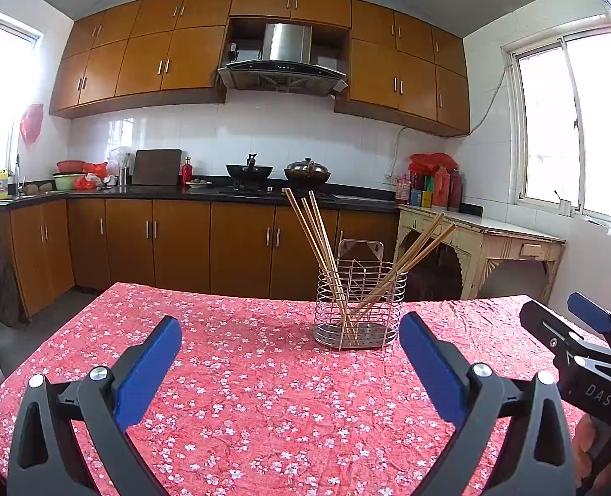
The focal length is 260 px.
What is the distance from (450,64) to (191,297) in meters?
2.375

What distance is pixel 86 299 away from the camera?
50.60 inches

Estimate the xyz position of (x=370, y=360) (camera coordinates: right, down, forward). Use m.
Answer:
(0.097, 0.167, 0.359)

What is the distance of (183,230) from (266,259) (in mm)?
515

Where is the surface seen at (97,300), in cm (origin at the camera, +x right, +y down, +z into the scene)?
(-39.3, 10.5, 37.8)

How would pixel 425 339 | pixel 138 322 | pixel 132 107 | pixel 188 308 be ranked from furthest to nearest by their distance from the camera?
pixel 132 107 > pixel 188 308 > pixel 138 322 > pixel 425 339

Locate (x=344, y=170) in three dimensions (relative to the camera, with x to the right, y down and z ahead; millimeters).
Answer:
(306, -600, 1985)

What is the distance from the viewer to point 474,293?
0.864m

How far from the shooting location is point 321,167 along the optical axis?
1.639m

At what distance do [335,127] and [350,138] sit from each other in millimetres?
147

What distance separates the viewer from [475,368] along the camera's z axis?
0.065 meters

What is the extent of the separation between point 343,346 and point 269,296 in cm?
124.5

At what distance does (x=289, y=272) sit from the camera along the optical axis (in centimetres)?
155.4

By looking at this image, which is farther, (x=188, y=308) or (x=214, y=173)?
(x=214, y=173)

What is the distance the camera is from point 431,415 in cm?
24.3

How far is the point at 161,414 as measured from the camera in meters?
0.206

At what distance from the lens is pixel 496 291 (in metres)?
1.462

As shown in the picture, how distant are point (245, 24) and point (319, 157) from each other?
120.9cm

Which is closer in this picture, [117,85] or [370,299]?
[370,299]

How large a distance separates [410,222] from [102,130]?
249.4 cm

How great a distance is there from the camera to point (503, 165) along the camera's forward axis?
1385 millimetres

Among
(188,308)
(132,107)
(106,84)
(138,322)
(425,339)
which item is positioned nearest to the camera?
(425,339)

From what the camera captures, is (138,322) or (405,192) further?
(405,192)
